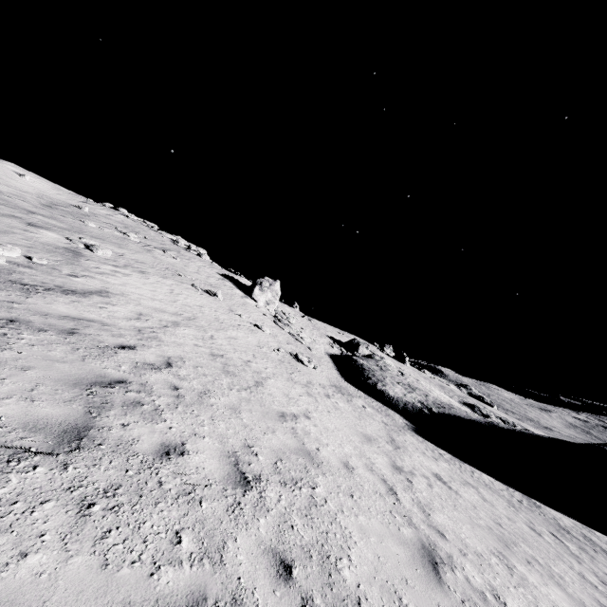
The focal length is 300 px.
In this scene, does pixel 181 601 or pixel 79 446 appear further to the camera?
pixel 79 446

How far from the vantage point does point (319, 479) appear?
5363 millimetres

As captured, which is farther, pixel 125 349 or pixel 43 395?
pixel 125 349

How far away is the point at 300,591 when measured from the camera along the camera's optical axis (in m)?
2.93

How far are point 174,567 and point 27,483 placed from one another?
1505mm

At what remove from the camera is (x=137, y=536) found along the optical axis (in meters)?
2.71

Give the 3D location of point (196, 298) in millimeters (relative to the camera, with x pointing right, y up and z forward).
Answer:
(-6707, 328, 19078)

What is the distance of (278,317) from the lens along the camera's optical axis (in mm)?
28672

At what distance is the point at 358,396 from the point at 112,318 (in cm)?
1433

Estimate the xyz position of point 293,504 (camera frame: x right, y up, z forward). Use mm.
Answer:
(-140, -2830, 4281)

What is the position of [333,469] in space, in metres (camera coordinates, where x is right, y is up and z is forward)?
(0.61, -3.37, 6.18)

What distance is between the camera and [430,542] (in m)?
5.16

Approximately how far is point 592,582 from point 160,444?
10.9 m

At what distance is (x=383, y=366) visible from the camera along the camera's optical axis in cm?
2878

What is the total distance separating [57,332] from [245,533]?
19.0 feet

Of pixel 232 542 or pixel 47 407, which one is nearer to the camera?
pixel 232 542

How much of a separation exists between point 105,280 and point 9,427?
1160cm

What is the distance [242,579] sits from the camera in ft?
9.07

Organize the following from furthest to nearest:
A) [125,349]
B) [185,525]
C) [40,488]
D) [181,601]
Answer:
[125,349], [185,525], [40,488], [181,601]

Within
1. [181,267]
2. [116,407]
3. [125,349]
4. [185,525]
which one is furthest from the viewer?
[181,267]

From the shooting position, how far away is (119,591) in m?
2.22

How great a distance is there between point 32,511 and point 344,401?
13.6m

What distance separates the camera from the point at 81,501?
9.12 ft
